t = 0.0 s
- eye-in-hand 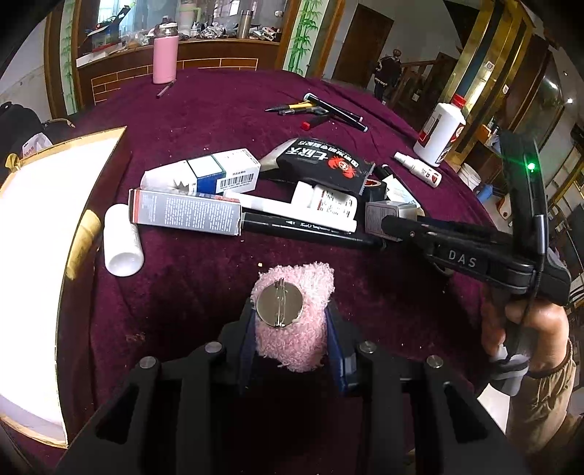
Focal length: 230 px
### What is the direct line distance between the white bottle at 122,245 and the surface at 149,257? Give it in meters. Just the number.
0.030

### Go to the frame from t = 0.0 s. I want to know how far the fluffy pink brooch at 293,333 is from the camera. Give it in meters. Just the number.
0.101

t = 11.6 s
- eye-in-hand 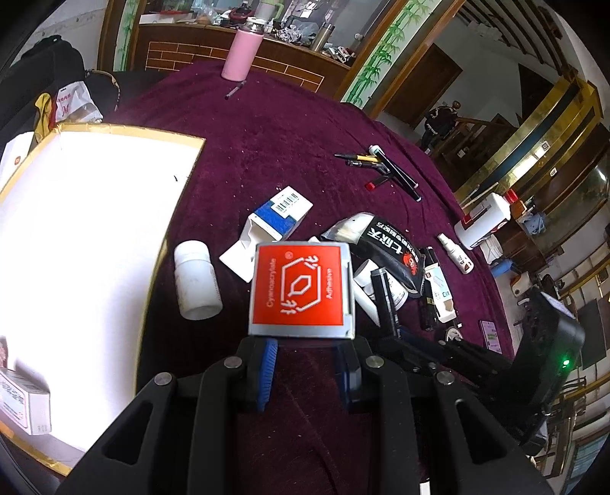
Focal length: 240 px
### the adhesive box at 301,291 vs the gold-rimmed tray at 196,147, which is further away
gold-rimmed tray

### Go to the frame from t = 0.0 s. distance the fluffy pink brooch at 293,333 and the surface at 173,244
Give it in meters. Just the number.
0.133

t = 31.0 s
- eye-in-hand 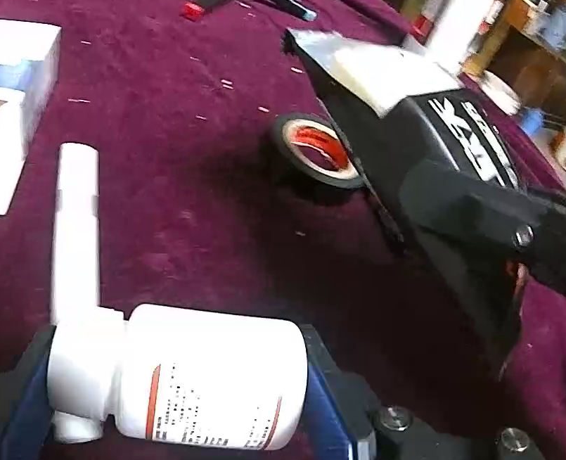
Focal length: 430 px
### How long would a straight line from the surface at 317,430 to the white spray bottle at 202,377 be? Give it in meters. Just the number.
0.030

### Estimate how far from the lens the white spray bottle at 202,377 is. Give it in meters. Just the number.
0.091

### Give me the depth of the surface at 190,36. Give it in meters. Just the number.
0.304

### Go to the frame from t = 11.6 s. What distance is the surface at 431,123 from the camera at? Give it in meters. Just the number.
2.466

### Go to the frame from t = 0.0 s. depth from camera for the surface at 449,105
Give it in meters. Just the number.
0.322

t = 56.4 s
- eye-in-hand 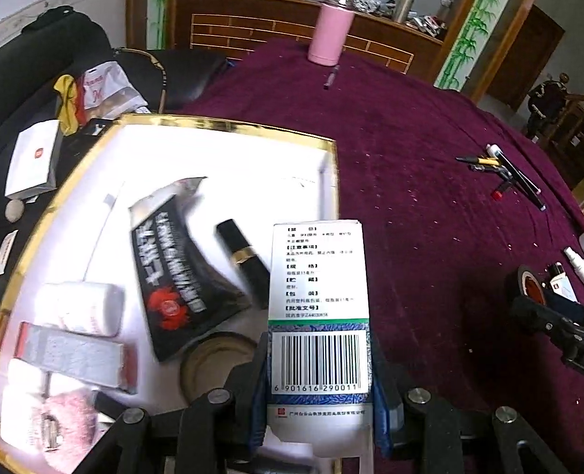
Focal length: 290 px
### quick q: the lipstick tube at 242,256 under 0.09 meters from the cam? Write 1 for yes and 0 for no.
0

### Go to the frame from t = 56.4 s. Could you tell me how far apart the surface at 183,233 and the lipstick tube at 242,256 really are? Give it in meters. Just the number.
0.051

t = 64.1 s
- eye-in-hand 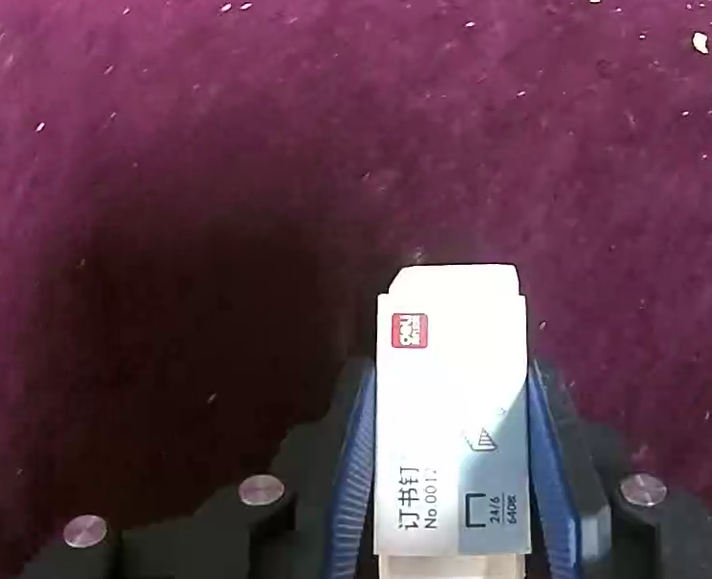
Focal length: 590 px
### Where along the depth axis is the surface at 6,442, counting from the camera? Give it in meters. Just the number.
0.121

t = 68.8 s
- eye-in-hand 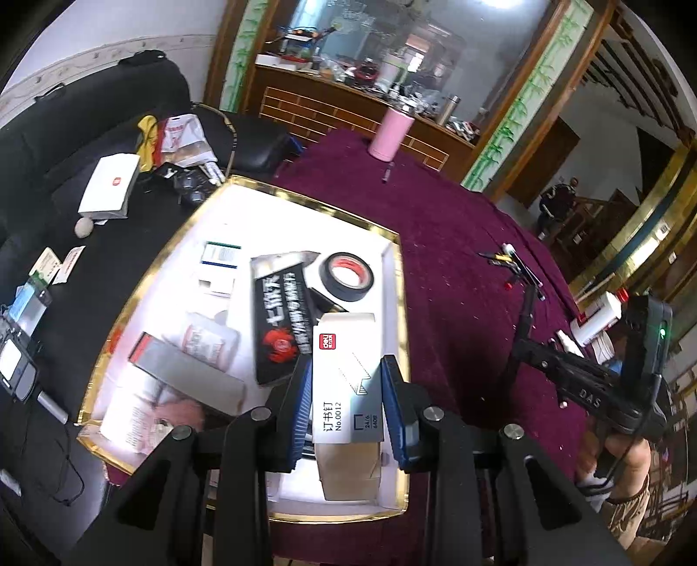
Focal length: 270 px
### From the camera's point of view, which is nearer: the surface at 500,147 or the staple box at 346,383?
staple box at 346,383

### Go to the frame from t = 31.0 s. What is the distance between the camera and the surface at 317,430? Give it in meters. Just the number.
0.092

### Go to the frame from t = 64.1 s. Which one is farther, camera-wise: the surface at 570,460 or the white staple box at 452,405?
white staple box at 452,405

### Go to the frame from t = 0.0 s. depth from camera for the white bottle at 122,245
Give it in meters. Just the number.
0.131

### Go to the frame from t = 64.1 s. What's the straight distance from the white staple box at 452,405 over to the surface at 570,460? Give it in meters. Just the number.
0.032

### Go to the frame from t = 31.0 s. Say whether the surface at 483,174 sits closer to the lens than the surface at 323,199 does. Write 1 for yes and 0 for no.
1

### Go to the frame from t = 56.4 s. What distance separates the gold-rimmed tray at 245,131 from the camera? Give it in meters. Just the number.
0.269

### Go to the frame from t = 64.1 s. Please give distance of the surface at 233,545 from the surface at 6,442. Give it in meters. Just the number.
0.083

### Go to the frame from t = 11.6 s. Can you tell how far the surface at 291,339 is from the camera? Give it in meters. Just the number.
0.091

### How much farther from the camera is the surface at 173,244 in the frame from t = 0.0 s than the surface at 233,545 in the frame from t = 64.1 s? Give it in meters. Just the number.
0.101

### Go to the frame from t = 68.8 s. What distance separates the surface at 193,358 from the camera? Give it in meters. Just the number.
0.165

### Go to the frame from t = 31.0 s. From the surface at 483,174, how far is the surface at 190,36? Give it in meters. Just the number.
0.257

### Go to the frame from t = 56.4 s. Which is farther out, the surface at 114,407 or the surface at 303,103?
surface at 303,103

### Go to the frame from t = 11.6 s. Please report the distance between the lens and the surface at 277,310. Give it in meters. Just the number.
0.091

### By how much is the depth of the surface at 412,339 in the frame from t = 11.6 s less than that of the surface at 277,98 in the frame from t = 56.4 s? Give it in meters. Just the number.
0.226

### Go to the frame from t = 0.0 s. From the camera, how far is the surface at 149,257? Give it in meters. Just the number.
0.159

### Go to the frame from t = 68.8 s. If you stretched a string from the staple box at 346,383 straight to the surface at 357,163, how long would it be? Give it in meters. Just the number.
0.553

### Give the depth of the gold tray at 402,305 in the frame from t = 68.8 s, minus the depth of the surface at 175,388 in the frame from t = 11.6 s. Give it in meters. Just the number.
0.202

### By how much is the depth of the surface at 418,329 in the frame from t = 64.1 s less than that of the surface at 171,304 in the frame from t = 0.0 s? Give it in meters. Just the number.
0.025

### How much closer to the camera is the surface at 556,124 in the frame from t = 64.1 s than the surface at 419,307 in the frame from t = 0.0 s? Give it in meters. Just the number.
0.042

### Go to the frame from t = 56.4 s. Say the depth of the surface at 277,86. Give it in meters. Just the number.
0.432

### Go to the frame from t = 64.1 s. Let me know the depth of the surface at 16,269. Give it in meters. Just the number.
0.133

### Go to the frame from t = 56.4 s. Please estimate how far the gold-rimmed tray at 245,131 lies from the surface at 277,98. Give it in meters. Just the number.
0.174

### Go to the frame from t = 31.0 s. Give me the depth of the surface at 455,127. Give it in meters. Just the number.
0.130

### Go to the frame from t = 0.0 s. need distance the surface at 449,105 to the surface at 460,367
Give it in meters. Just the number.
0.489

